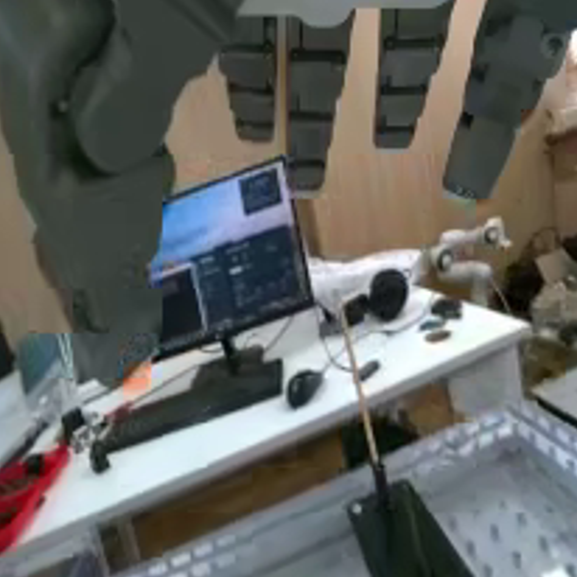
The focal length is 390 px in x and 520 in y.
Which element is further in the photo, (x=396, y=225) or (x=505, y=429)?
(x=396, y=225)

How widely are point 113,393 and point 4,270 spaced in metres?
1.913

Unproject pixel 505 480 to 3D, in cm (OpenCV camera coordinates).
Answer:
(20.6, 13.7, 35.5)

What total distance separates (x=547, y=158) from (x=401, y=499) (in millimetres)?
3305

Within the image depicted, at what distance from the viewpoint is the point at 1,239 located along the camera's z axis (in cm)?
258.5

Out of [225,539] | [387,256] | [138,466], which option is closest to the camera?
[225,539]

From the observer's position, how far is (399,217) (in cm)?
267.3

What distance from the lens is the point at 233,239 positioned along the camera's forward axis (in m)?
1.052

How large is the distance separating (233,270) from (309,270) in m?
0.223

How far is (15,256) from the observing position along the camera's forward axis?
260.2 cm

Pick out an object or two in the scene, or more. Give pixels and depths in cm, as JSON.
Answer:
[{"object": "monitor", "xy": [236, 256], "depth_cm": 105.2}]

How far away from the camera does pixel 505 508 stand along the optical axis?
32.8 cm

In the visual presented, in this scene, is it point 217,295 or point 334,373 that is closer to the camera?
point 334,373

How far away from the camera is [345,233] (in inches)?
103.55

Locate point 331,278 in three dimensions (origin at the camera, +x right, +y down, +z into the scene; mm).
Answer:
(127, -22, 1113)

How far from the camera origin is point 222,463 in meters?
0.697

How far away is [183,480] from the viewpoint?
688mm

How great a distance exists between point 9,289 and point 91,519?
2491mm
